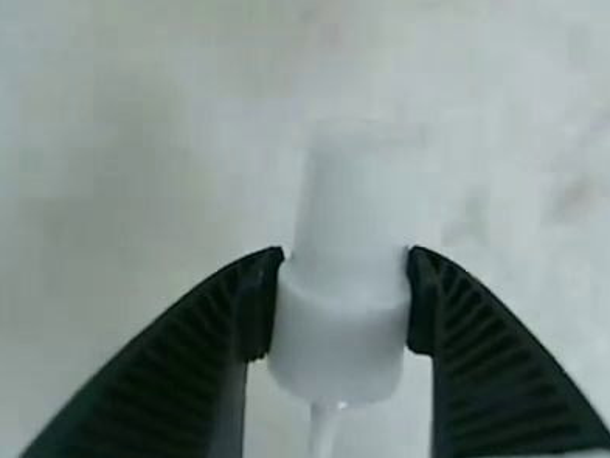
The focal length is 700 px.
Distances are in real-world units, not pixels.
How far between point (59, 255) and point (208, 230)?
0.040 m

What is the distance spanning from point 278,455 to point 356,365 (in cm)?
8.9

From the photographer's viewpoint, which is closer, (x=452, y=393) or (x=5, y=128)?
(x=452, y=393)

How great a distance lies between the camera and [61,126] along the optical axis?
181mm

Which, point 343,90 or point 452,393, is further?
point 343,90

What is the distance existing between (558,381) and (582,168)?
0.305 ft

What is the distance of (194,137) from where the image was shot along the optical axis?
0.586 feet

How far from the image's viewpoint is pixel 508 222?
0.587 feet

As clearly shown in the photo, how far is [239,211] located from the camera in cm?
18.4

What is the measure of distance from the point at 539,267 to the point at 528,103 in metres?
0.044

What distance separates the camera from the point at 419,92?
0.559 ft

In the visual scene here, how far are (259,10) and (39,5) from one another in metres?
0.054

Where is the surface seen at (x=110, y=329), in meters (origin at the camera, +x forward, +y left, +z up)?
(0.197, 0.052, -0.027)

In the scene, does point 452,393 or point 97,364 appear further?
point 97,364

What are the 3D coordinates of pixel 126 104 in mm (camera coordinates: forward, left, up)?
(178, 45, 31)

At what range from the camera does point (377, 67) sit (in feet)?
0.555

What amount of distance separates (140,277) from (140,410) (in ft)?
0.328

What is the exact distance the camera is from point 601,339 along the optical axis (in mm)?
186

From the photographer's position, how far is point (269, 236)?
0.608 ft

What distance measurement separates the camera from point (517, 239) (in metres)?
0.180

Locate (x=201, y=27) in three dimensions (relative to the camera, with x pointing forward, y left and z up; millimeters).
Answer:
(170, 25, 49)
